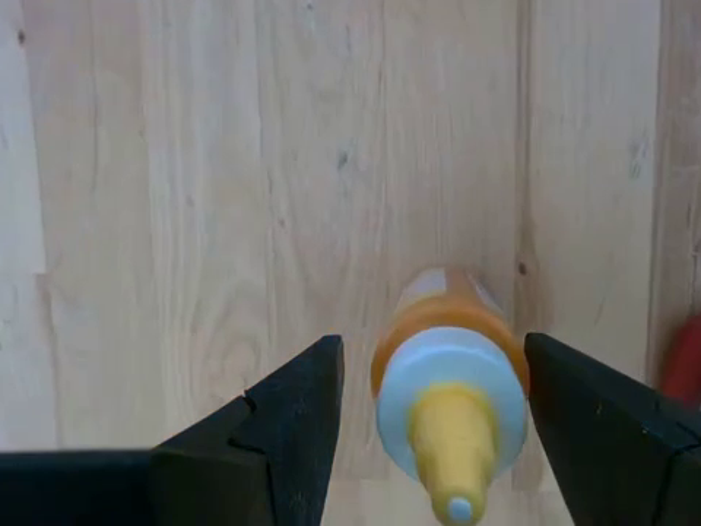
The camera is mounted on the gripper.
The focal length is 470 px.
the spot at pixel <256, 225> camera depth: 18 centimetres.
straight-line distance the spot at pixel <253, 53> to the spot at pixel <206, 127>: 3 centimetres.
estimated depth of the spot at pixel <72, 361>: 20 centimetres.
the spot at pixel <253, 53> distance from lens: 18 centimetres.
camera depth of the spot at pixel <206, 127>: 18 centimetres.
